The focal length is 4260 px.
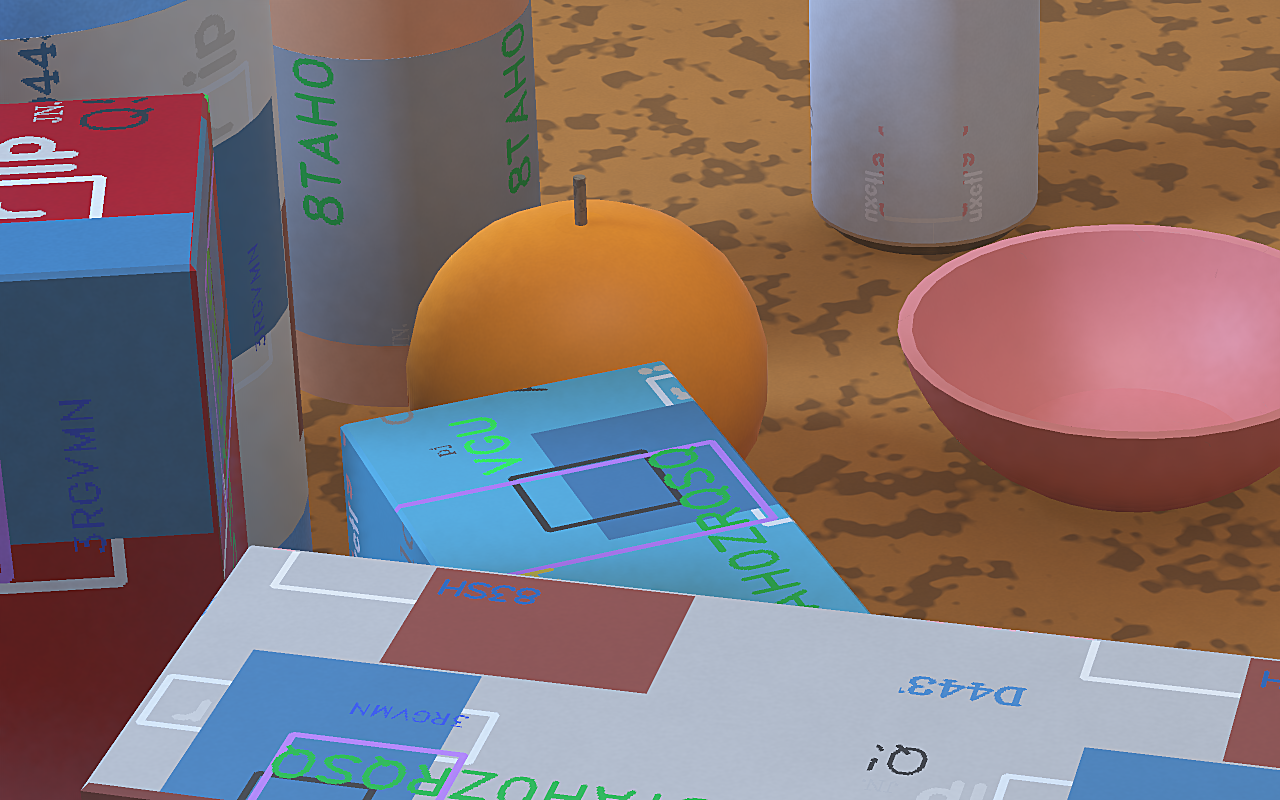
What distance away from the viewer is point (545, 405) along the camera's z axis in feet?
2.51

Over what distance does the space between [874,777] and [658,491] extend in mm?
232

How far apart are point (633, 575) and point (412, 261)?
0.21 meters

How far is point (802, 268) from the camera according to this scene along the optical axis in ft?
3.22

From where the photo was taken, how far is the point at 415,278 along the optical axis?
91.4 centimetres

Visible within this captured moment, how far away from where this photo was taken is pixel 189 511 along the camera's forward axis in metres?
0.64

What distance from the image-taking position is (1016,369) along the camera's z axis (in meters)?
0.91

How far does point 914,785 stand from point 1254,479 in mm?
372

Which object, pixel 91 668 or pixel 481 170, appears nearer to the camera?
pixel 91 668

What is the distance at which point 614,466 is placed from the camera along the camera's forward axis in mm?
744

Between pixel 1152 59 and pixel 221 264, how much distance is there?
449mm

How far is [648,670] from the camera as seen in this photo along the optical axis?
0.53 meters

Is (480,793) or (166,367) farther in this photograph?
(166,367)

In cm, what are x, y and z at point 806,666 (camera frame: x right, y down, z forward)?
(2.1, 3.3, 52.9)

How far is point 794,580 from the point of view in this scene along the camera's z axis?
2.322 ft

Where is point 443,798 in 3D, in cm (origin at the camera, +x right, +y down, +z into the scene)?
(-2.3, 4.7, 50.6)

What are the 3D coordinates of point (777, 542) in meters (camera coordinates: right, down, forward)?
(0.023, 0.024, 0.719)

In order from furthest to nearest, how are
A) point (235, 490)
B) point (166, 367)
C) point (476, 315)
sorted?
point (476, 315), point (235, 490), point (166, 367)

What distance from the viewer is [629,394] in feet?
2.52

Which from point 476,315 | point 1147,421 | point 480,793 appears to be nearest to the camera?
point 480,793

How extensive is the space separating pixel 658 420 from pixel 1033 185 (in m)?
0.26

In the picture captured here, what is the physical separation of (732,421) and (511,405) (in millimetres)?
92
